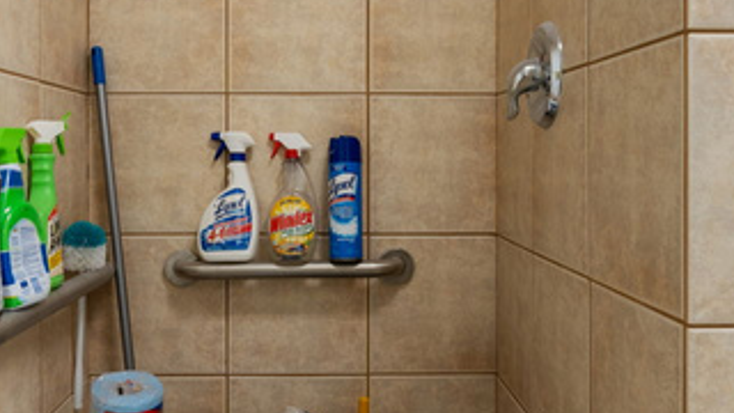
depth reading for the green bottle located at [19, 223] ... 4.9 ft
